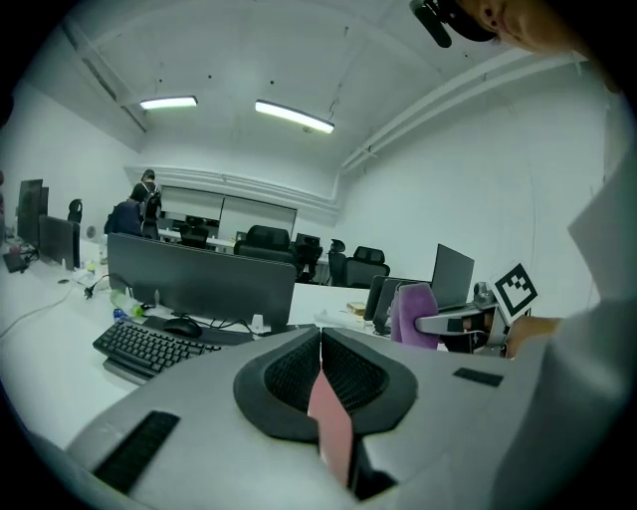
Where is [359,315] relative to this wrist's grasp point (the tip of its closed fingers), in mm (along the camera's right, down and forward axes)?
(203, 269, 642)

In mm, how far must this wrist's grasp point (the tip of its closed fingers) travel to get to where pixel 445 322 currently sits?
187

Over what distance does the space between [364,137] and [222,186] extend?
310.9 cm

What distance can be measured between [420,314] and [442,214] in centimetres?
170.0

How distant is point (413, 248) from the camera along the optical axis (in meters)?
1.656

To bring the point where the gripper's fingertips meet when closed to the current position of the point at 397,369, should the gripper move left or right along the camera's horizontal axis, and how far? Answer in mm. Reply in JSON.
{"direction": "right", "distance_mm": 27}

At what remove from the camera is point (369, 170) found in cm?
271.9

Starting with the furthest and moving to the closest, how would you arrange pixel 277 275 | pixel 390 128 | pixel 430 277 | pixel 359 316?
1. pixel 390 128
2. pixel 430 277
3. pixel 359 316
4. pixel 277 275

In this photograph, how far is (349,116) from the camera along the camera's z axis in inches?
78.12

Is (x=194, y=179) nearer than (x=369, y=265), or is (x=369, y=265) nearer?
(x=369, y=265)

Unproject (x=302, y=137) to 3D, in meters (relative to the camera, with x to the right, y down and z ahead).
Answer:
(-0.379, -2.463, 2.689)

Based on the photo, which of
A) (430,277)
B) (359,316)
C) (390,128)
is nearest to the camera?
(359,316)

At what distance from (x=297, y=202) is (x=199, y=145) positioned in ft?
8.510

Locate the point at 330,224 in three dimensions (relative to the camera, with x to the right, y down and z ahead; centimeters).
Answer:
(27.4, -76.0, 373.7)

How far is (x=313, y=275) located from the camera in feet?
9.499

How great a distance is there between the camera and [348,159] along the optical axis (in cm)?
263.3

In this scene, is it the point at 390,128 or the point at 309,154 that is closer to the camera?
the point at 390,128

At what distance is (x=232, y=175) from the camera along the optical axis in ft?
7.893

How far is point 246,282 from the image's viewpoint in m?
0.469

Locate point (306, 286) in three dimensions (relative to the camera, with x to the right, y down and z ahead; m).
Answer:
(-0.108, 0.245, 1.141)

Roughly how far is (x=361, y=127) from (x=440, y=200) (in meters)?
1.967

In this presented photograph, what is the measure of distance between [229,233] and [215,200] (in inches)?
33.56

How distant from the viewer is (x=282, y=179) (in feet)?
9.738

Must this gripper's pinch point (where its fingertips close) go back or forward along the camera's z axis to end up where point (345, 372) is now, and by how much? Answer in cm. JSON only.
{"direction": "back", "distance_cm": 3.3}

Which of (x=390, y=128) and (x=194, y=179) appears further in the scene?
(x=194, y=179)

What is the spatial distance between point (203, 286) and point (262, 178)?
2.734 meters

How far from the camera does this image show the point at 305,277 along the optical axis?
2.836m
